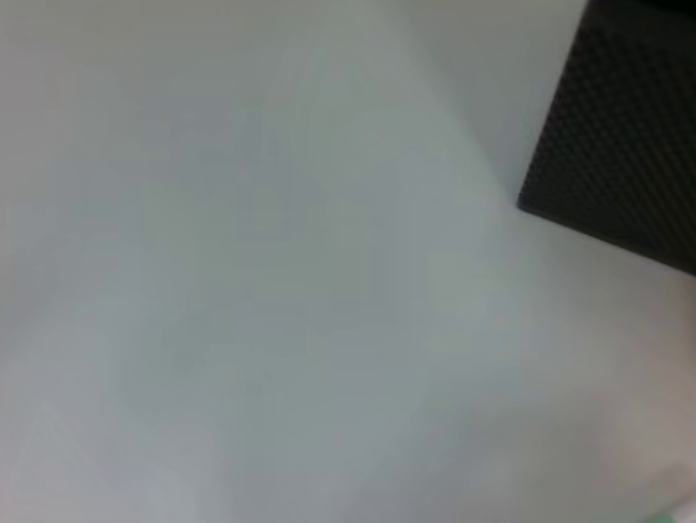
**Work out how far the pen holder @ x=687, y=143 is from the camera's viewpoint.**
6.2 inches.

**Checking: how far is pixel x=333, y=223 from my camera right now?**
About 9.2 inches.

**How far is the pen holder @ x=687, y=143 located from pixel x=333, y=223?**
Straight line: 3.9 inches.

**Does pixel x=665, y=391 lie beyond 4 inches of the camera? True or false?**
True.

**Say how far pixel x=196, y=97 is from pixel x=658, y=297.**
Just about 5.1 inches.

**What's the camera depth reading for pixel x=89, y=21?**
About 9.9 inches from the camera.

